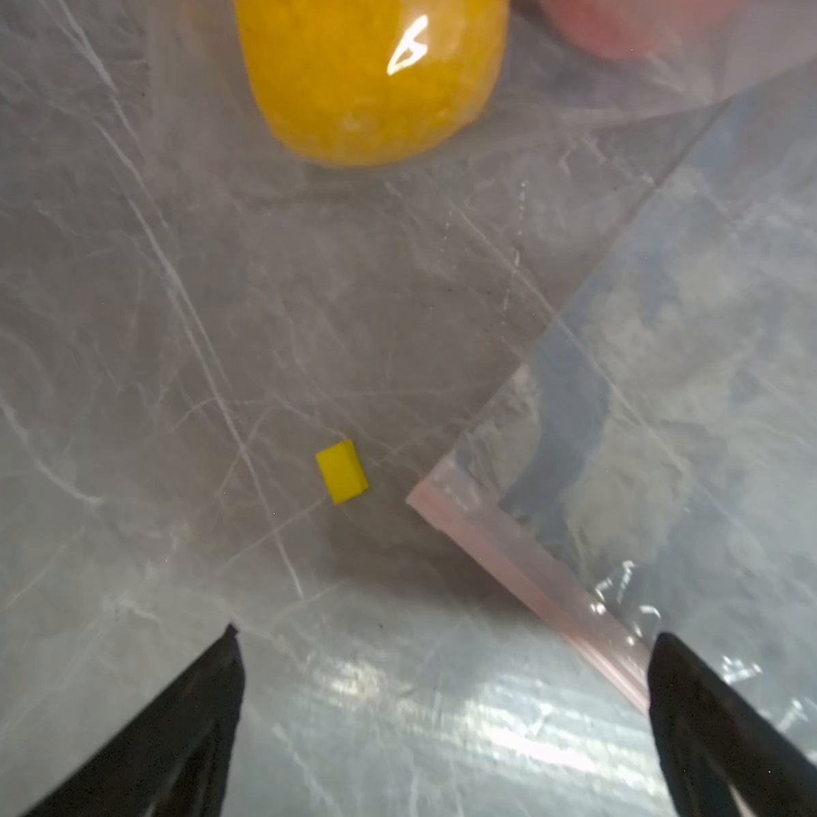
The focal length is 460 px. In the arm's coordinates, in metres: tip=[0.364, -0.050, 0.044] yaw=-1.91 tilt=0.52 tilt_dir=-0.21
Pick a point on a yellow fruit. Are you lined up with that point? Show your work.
Yellow fruit: at (368, 70)
Going straight down, the gripper lands at: (458, 604)
Gap right in the image ≈ -0.015 m
Gap up in the image ≈ 0.111 m
Image right, in the arm's axes = (cos(yaw), sin(yaw)) = (cos(-1.91), sin(-1.91)) = (-0.333, -0.943)
Image up, in the arm's axes = (-sin(yaw), cos(yaw)) = (0.943, -0.333)
Move = gap right · image right + gap up · image up = -0.015 · (-0.333, -0.943) + 0.111 · (0.943, -0.333) = (0.110, -0.023) m
New position = tip + move = (0.364, -0.050) + (0.110, -0.023) = (0.474, -0.073) m
Length of the move = √(0.110² + (-0.023)²) = 0.112 m
Lined up (within 0.02 m)? 0.112 ≥ 0.02, so no
